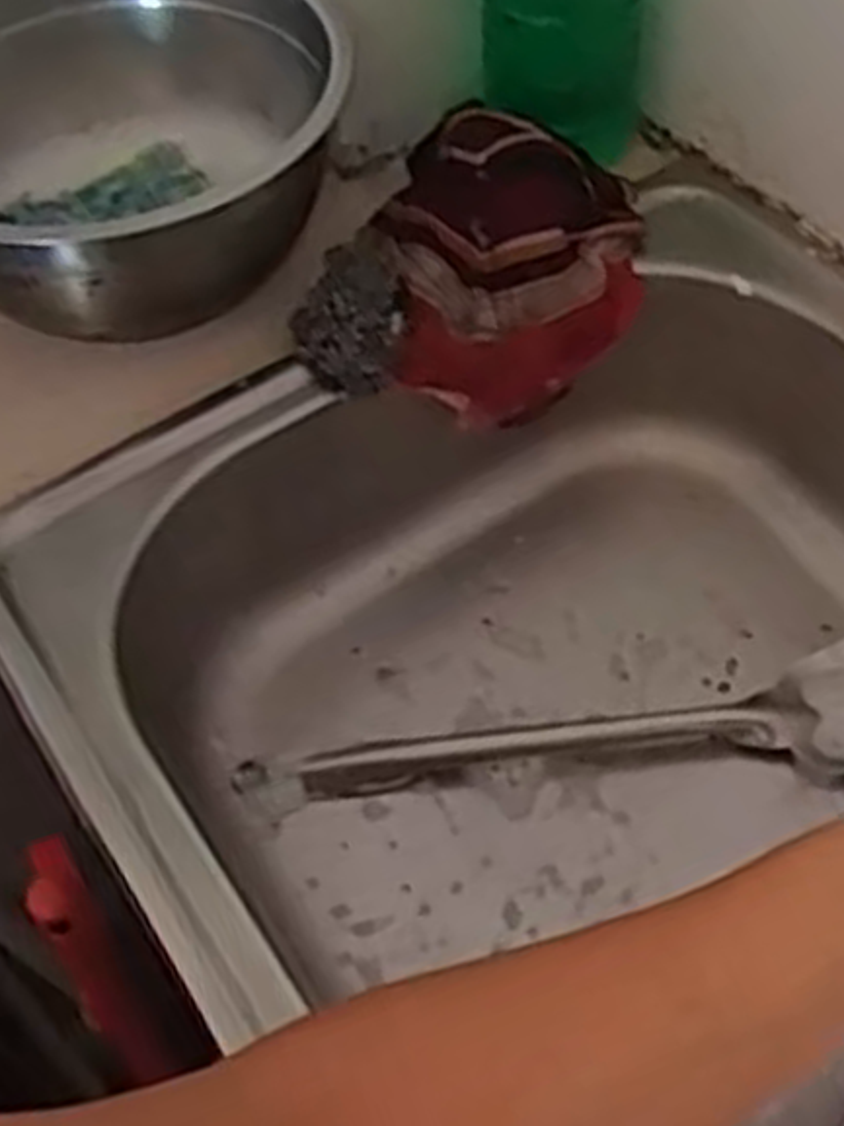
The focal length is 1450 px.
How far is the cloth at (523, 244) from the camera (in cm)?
68.6
